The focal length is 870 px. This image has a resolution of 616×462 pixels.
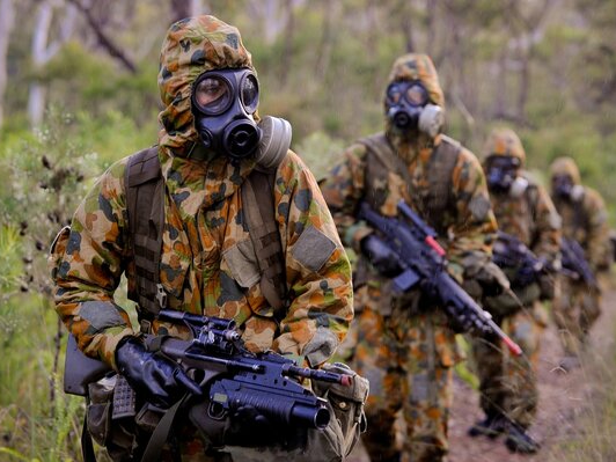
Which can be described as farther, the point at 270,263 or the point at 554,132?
the point at 554,132

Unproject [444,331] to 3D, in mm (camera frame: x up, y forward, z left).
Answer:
(-616, 5298, -832)

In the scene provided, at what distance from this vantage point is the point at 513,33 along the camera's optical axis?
90.2 feet

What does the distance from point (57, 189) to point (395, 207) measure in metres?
2.03

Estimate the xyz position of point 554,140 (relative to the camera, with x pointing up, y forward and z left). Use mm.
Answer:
(2348, 22495, -6396)

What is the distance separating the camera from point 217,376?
2967 millimetres

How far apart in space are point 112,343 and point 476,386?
5795 millimetres

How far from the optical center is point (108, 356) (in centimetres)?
315

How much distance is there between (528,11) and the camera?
29356mm

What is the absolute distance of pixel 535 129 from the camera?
972 inches

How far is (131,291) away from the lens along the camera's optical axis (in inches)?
137

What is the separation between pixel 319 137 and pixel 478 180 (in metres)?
2.88

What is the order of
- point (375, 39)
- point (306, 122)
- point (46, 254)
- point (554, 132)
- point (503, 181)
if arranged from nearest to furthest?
point (46, 254) → point (503, 181) → point (306, 122) → point (554, 132) → point (375, 39)

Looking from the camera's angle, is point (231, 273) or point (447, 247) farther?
point (447, 247)

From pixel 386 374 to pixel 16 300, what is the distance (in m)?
2.53

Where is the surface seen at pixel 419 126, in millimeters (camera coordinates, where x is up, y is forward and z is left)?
(636, 5296, -682)

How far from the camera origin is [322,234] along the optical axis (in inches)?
127

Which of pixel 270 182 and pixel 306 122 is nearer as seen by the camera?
pixel 270 182

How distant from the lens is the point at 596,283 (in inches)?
403

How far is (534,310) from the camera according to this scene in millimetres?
7696

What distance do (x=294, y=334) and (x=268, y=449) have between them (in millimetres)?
429

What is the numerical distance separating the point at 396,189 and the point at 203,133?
7.96 feet

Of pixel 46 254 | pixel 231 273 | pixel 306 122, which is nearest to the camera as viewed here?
pixel 231 273
